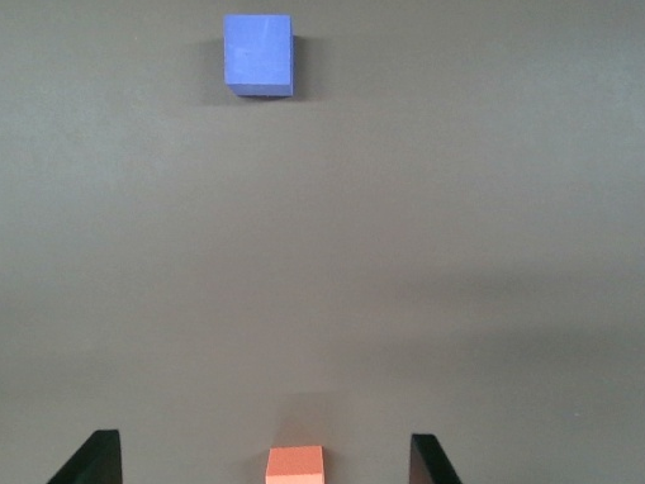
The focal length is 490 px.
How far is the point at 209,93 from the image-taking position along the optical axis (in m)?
0.508

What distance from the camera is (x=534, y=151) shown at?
20.60 inches

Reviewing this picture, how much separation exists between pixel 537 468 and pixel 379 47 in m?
0.504

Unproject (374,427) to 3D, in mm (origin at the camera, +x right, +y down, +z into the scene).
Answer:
(60, 214, 558)

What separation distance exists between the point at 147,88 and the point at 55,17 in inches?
4.56

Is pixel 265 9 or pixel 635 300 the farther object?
pixel 635 300

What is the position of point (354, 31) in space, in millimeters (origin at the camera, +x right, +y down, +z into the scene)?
(31, -212, 504)

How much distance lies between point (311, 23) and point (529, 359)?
430 mm

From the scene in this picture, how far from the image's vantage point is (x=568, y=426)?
1.846 ft

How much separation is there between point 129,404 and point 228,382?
119 millimetres

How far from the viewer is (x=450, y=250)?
0.534 metres

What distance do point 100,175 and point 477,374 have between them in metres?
0.467

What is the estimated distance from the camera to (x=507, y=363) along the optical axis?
551 millimetres

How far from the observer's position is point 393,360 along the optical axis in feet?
1.799

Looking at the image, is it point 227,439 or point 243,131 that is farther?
point 227,439

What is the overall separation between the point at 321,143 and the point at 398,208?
106 mm

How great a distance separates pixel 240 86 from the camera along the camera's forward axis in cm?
46.5

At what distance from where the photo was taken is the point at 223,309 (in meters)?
0.537

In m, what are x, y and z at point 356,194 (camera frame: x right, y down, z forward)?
(0.036, -0.050, 0.525)

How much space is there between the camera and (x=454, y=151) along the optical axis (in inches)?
20.53
